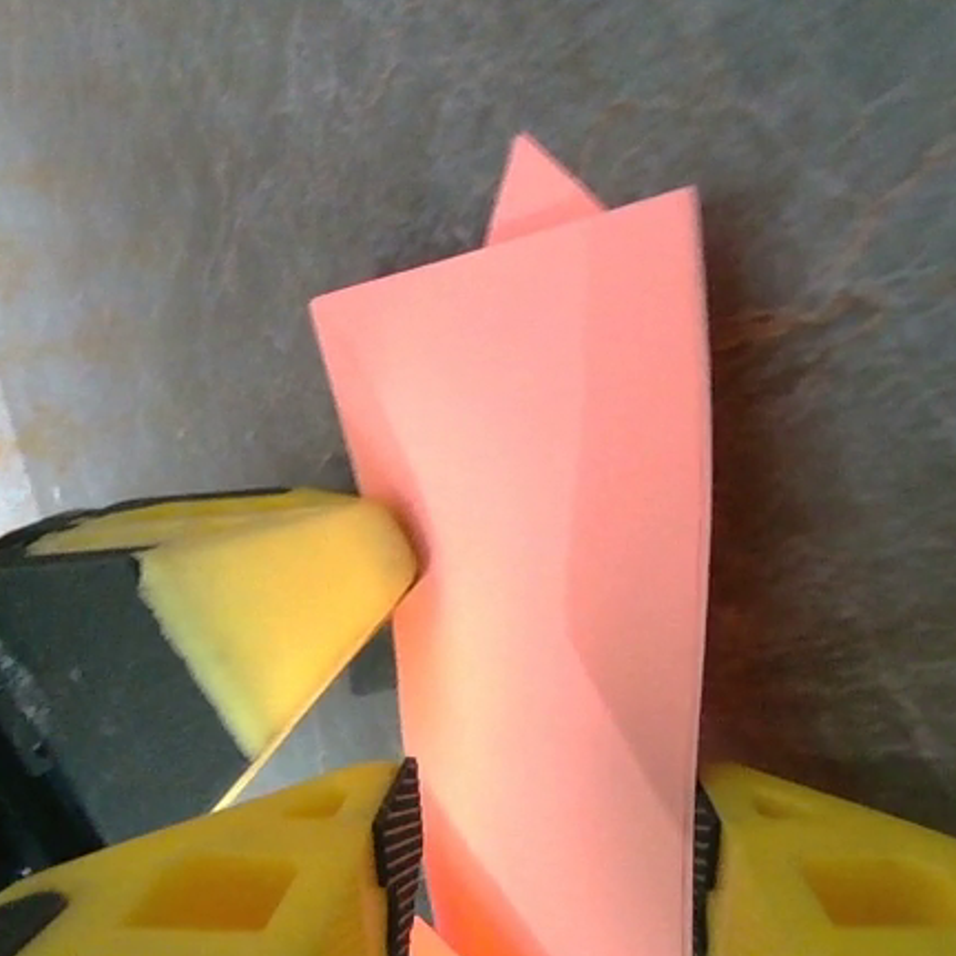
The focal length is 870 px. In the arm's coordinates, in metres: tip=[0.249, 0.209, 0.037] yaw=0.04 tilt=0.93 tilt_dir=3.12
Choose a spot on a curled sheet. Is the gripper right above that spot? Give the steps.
Curled sheet: pixel (521, 383)
Spot straight below the gripper: (677, 732)
Offset right in the image ≈ -0.030 m
Offset up in the image ≈ 0.036 m
Image right, in the arm's axes = (cos(yaw), sin(yaw)) = (cos(0.04), sin(0.04)) = (0.999, 0.040)
Image up, in the arm's axes = (-sin(yaw), cos(yaw)) = (-0.040, 0.999)
Move = offset right × image right + offset up × image up = -0.030 × (0.999, 0.040) + 0.036 × (-0.040, 0.999) = (-0.031, 0.035) m
Goal = tip + move = (0.249, 0.209) + (-0.031, 0.035) = (0.218, 0.244) m
Length of the move = √((-0.031)² + 0.035²) = 0.047 m
Lined up (within 0.02 m)? 0.047 ≥ 0.02, so no
